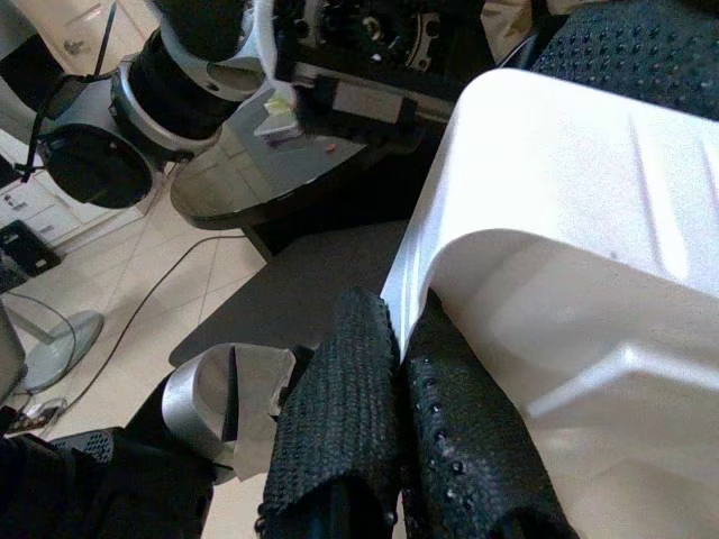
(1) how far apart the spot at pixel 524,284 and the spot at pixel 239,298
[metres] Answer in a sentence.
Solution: The spot at pixel 524,284 and the spot at pixel 239,298 are 0.86 meters apart.
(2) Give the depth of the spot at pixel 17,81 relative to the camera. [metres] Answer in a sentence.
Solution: The depth of the spot at pixel 17,81 is 0.25 meters.
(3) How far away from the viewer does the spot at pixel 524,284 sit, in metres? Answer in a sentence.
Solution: From the look of it, the spot at pixel 524,284 is 0.07 meters from the camera.
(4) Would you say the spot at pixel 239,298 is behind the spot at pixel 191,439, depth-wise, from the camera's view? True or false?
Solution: True.
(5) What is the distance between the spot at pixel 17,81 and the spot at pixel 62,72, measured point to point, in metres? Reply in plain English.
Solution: Straight-line distance, the spot at pixel 17,81 to the spot at pixel 62,72: 0.03 meters.
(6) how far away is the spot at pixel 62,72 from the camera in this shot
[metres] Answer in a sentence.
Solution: The estimated depth of the spot at pixel 62,72 from the camera is 0.27 meters.
